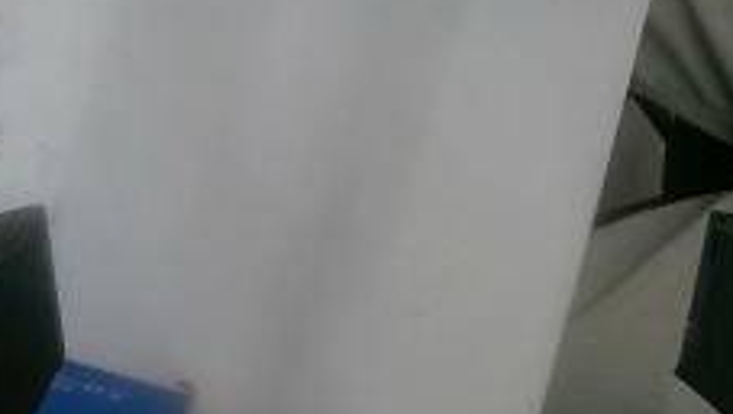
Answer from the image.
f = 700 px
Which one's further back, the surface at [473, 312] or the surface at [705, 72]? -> The surface at [705, 72]
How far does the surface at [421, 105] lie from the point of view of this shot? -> 11.7in
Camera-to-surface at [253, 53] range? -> 11.6in
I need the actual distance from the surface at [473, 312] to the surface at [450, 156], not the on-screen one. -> 2.6in
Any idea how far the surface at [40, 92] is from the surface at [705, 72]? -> 16.1in
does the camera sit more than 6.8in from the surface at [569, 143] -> Yes
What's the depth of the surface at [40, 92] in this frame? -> 11.4in
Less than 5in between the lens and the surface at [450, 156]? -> No
